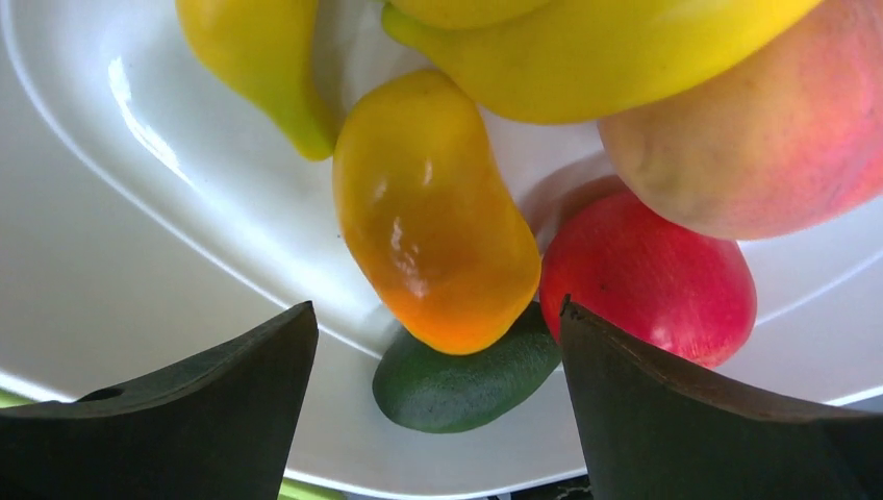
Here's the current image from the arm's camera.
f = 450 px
- Select the object farther from the gripper's fingertips: the orange-yellow fruit at column 432, row 219 or the red fruit at column 650, row 277.
= red fruit
- Is the green avocado at column 458, row 379 out of reach for the gripper fingertips if they can only go 150 mm in a straight line? Reply YES or NO.
= NO
